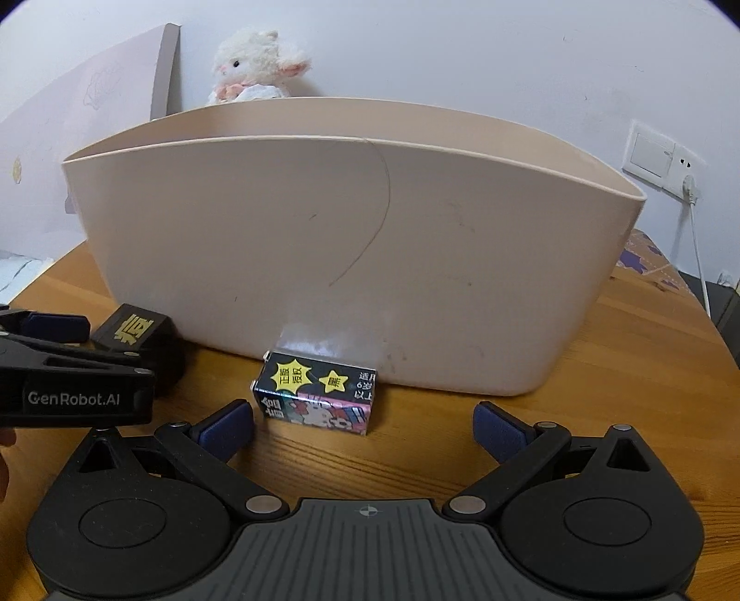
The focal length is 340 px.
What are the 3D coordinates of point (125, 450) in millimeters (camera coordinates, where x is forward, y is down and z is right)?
(68, 31, -61)

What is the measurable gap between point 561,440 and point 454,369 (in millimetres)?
73

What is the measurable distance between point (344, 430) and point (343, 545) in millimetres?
104

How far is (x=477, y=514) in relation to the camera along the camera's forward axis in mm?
56

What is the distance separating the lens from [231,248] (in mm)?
121

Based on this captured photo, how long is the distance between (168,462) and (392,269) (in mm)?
92

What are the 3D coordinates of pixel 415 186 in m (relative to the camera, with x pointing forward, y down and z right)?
(0.094, -0.040, 0.014)

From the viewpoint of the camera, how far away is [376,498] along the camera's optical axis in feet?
0.426

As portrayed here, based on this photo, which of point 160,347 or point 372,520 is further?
point 160,347

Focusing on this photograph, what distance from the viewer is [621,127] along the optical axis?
35.5 cm

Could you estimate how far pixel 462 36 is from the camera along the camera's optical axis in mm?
351

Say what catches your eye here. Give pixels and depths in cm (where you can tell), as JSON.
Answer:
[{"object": "wall switch", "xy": [653, 159]}, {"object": "beige bin", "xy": [351, 258], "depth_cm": 11.6}]

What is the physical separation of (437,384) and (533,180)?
10.3 cm

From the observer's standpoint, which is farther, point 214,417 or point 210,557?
point 214,417

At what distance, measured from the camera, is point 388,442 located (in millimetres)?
151

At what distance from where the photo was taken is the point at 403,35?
370mm

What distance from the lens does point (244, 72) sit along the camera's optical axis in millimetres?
358

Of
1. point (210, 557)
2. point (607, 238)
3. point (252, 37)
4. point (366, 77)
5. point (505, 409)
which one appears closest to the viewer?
point (210, 557)
